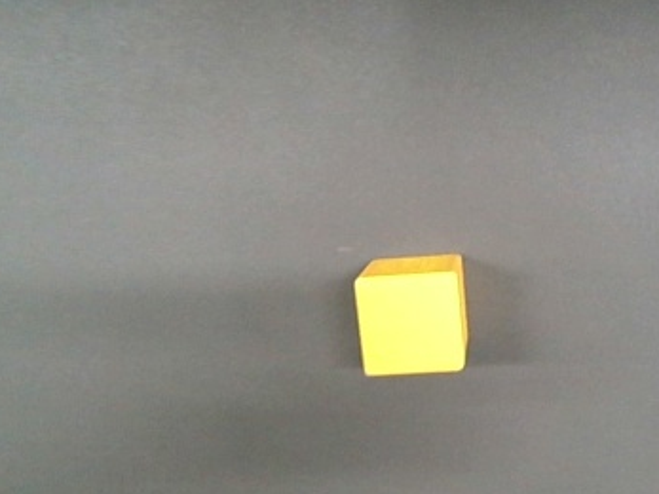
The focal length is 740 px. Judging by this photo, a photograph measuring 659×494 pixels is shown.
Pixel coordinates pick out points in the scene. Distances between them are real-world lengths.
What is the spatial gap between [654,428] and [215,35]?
318 millimetres

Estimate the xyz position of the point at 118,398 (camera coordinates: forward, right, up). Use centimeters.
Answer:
(44.6, -12.3, -8.9)

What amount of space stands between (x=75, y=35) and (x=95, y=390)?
0.653ft

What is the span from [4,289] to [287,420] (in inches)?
7.09

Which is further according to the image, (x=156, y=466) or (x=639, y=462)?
(x=156, y=466)

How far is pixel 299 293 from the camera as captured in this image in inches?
16.25

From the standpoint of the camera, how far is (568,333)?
0.386 metres

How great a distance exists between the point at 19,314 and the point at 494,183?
0.929 ft

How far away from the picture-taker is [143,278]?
0.430m

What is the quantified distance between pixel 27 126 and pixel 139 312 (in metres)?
0.118

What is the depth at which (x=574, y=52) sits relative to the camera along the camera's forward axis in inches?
14.32

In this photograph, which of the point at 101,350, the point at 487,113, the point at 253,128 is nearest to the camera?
the point at 487,113

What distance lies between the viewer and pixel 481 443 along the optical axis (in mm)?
406

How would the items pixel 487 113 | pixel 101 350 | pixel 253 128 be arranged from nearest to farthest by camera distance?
1. pixel 487 113
2. pixel 253 128
3. pixel 101 350

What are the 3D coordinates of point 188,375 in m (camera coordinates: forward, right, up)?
(0.434, -0.080, -0.075)

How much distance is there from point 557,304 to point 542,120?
0.098 m

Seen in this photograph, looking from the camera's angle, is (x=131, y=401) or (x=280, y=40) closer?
(x=280, y=40)

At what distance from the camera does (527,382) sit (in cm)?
39.5

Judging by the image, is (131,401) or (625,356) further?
(131,401)

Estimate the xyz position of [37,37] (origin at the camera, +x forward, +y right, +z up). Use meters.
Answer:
(0.420, -0.154, 0.111)

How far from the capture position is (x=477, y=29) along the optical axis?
0.372m

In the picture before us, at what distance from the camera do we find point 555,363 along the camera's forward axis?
39.0cm

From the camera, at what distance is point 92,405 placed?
45.0 centimetres
